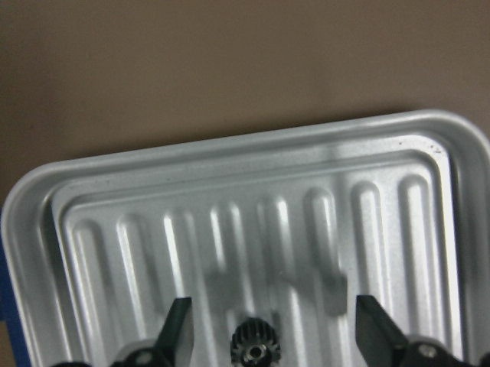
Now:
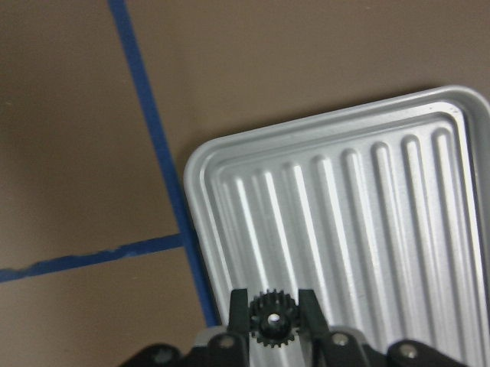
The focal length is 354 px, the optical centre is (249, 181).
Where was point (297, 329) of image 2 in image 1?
on the gripper
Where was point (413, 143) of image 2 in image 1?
[370, 194]
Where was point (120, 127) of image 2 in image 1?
out of view
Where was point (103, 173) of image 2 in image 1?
out of view
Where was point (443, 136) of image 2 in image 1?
[417, 187]
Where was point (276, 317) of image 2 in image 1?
moved
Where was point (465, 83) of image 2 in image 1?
[453, 109]
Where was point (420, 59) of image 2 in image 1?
[387, 67]
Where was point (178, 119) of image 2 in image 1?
[13, 128]
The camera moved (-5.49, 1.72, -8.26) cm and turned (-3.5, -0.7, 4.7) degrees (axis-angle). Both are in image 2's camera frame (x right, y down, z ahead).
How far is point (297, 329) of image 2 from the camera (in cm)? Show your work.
Match in image 1: it moves with the camera, so can't triangulate
Estimated depth: about 15.0 cm
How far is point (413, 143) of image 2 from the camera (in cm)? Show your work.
Match in image 1: (370, 194)
Lens distortion: small
With the camera's turn undone = (370, 194) rotated by (3.5, 0.7, -4.7) degrees = (375, 162)
Disparity in x = 375 - 413 = -38 px
Pixels from centre = 375 - 249 = 126 px
Depth = (focal length * move right - pixels from centre * move ahead) / disparity = (354 * (-5.49) - 126 * (-8.26)) / (-38) = (-1943.46 - (-1040.76)) / (-38) = -902.7 / (-38) = 23.8 cm
